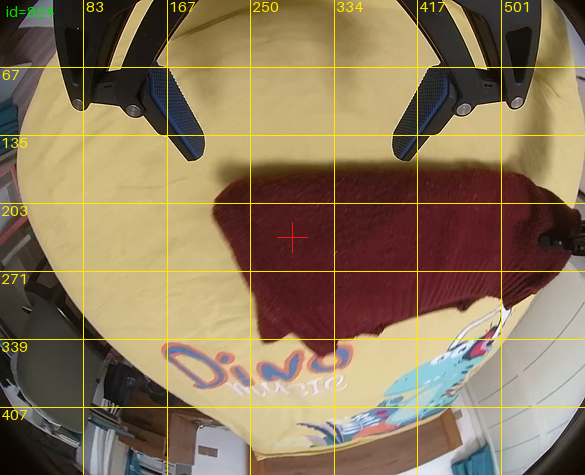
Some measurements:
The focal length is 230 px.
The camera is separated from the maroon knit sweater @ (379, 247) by 20.1 cm.
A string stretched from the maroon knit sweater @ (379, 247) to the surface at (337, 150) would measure 9.7 cm.
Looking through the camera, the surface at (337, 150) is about 18.8 cm away.
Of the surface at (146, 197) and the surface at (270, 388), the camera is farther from the surface at (270, 388).
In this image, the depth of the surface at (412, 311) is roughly 25.5 cm.
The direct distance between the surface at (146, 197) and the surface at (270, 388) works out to 47.1 cm.
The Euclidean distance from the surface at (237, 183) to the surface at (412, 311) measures 26.1 cm.
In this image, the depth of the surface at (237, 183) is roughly 17.4 cm.
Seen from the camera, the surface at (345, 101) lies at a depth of 16.8 cm.
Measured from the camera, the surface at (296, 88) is 16.1 cm away.
